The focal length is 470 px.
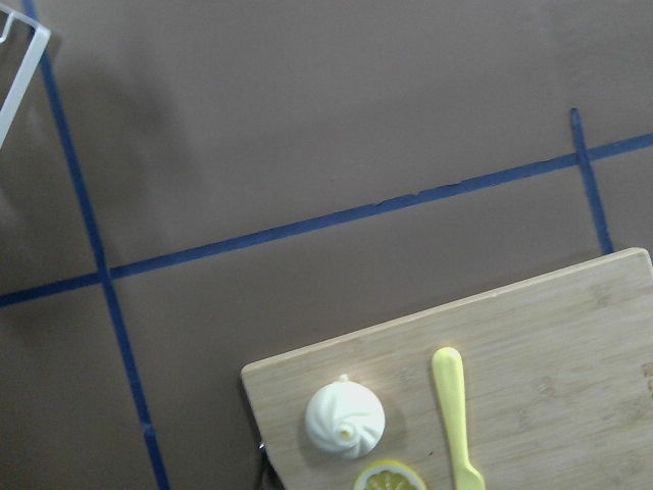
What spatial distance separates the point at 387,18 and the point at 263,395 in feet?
1.035

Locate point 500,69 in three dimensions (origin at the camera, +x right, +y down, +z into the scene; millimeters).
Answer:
(137, -141, 375)

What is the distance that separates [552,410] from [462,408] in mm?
70

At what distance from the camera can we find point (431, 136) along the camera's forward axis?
0.379 meters

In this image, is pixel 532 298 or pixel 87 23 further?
pixel 87 23

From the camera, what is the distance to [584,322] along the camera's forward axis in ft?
1.188

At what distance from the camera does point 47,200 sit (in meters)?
0.398

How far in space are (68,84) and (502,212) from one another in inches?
14.60

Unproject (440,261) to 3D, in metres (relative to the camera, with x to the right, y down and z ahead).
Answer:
(0.091, 0.011, 0.382)

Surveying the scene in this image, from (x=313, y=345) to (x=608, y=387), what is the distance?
0.751ft

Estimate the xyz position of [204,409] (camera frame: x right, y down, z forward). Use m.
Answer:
(-0.102, 0.135, 0.396)

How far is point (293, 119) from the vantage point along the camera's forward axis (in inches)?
15.15

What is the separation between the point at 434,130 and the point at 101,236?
0.287 meters

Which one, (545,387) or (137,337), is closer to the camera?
(545,387)

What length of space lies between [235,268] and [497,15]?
29.1cm

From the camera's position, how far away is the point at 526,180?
1.235ft

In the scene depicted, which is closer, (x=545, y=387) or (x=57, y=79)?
(x=545, y=387)

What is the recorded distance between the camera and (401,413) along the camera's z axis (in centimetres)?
37.2

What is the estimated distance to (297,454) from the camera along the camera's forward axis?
1.237 ft

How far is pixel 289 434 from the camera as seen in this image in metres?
0.377

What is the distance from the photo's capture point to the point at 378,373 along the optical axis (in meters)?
0.372
